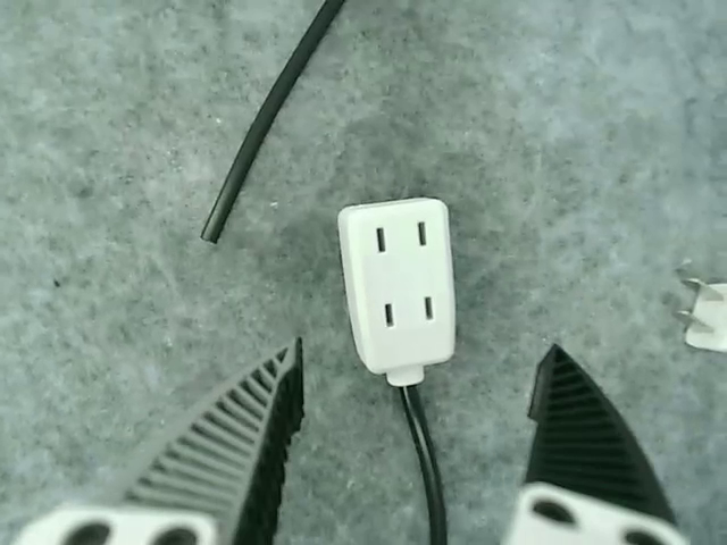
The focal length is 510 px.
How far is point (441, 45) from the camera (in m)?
0.172
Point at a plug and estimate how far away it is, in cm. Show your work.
Location: (394, 241)
Edges: (391, 201), (406, 385)
Size in the image = √((406 - 391)² + (385 - 201)²) = 185 px
Physical size ≈ 5.7 cm
Distance = focal length · physical size / size in the image = 510 · 5.7 / 185 = 15.7 cm
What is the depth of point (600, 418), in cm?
9.7
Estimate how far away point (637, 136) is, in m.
0.184
